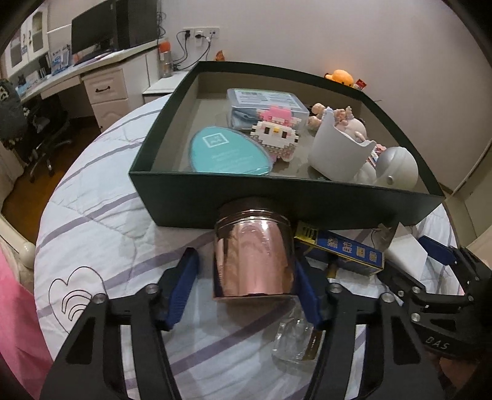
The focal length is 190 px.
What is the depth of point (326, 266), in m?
0.120
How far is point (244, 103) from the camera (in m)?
0.177
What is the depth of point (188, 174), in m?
0.086
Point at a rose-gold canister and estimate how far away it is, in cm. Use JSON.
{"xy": [253, 236], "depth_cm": 9.1}
